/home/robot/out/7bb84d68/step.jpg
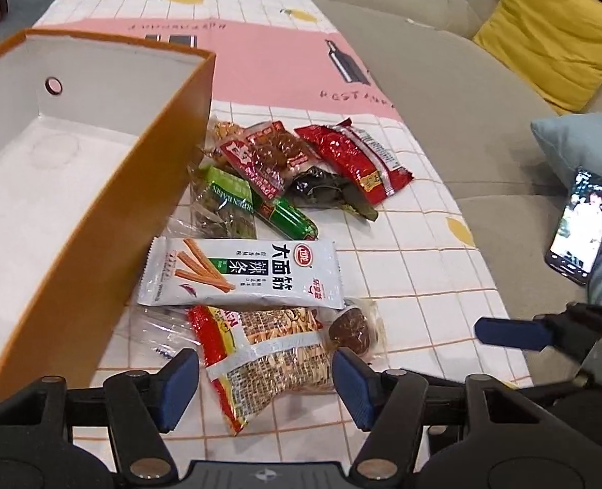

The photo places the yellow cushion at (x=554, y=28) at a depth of 29.6 inches.
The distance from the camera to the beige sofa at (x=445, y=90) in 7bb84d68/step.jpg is 25.4 inches.
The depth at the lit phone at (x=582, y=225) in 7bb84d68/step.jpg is 16.8 inches.
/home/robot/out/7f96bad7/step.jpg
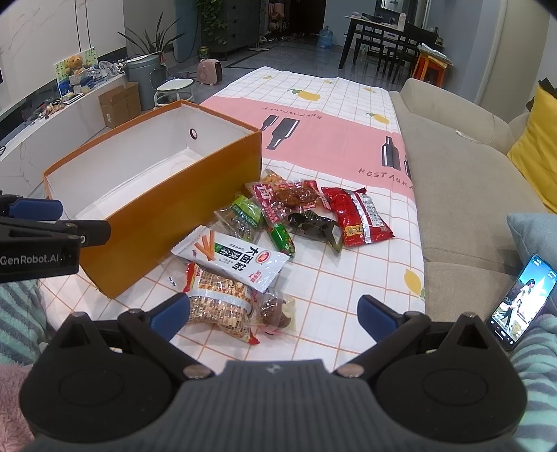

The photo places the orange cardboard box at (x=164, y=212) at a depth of 11.4 inches.
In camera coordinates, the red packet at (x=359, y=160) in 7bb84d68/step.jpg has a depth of 15.5 inches.
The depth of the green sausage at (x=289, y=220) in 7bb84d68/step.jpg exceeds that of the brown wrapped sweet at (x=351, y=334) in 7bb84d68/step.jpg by 2.5 inches.
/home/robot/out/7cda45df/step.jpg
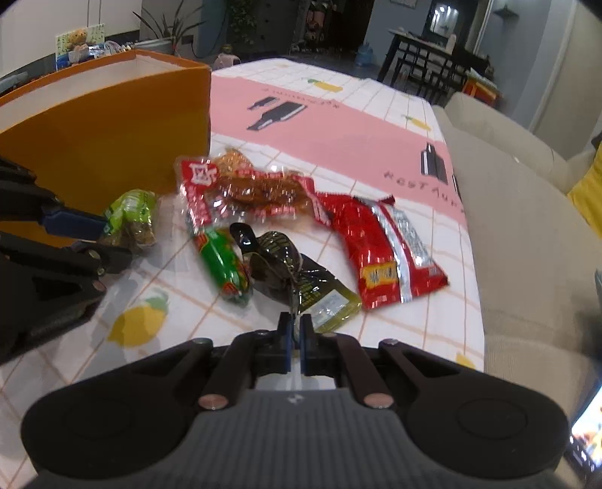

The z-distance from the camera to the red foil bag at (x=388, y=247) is 8.2 inches.
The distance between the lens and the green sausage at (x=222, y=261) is 6.9 inches.
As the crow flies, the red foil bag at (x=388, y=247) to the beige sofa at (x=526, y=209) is 16.1 inches.
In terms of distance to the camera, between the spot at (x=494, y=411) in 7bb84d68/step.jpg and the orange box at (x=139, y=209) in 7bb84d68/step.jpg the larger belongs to the orange box at (x=139, y=209) in 7bb84d68/step.jpg.
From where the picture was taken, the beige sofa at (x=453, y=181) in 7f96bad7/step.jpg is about 20.5 inches away.
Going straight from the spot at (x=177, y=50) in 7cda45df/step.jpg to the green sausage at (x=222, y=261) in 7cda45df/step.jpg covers 104.2 inches.
